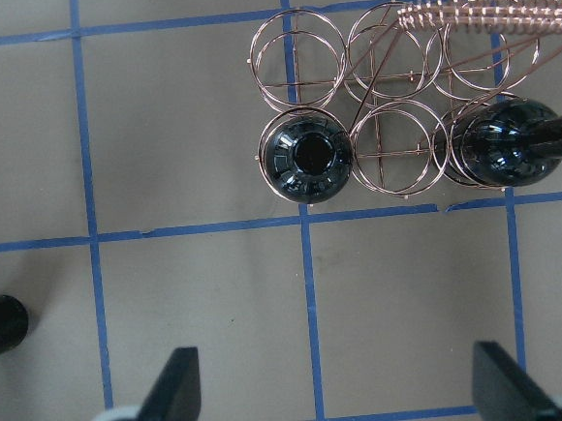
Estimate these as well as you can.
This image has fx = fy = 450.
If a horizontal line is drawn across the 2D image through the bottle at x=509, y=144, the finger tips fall below it.
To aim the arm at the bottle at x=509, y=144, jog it 148 mm right and 75 mm up.
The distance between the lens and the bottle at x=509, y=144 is 343 mm.
